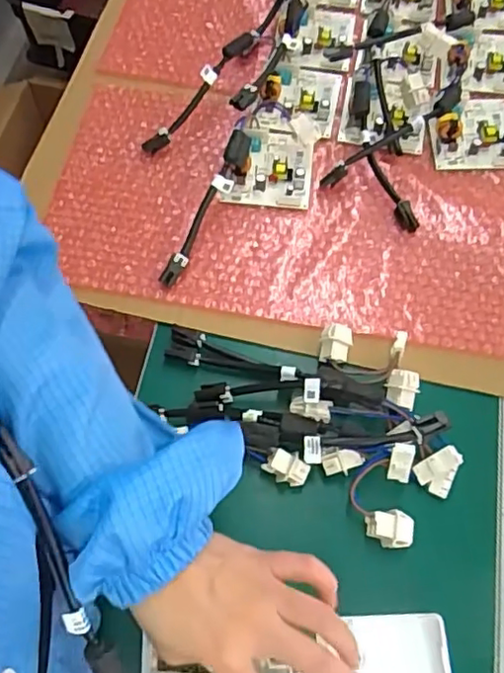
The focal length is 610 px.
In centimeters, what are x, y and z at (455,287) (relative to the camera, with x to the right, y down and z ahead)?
(18.2, -4.4, 55.0)

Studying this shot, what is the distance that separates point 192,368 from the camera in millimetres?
514

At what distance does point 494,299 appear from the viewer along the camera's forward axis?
545mm

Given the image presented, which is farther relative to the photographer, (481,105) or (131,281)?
(481,105)

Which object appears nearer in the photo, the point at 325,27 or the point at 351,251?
the point at 351,251

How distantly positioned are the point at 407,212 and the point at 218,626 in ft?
1.320

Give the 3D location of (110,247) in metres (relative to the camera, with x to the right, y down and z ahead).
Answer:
(-0.129, -0.081, 0.556)

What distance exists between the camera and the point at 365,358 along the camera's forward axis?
0.519m

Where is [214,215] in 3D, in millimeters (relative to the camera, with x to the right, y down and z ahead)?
(-35, -114, 576)

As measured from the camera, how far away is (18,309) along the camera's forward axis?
1.055 ft

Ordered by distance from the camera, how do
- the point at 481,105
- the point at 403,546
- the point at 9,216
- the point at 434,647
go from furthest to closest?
the point at 481,105
the point at 403,546
the point at 434,647
the point at 9,216

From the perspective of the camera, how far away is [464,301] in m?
0.544

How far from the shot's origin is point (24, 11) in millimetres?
1158

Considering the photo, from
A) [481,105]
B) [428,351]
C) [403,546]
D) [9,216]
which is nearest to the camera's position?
[9,216]

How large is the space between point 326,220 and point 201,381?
19.8 cm

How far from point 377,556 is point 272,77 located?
465mm

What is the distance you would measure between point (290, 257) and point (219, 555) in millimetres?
299

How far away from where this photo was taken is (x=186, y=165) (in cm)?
59.7

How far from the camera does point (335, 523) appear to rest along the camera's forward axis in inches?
18.83

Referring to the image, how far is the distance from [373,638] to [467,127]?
1.611 feet

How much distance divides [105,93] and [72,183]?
0.378 ft

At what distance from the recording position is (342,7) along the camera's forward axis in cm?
71.9

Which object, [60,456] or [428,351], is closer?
[60,456]
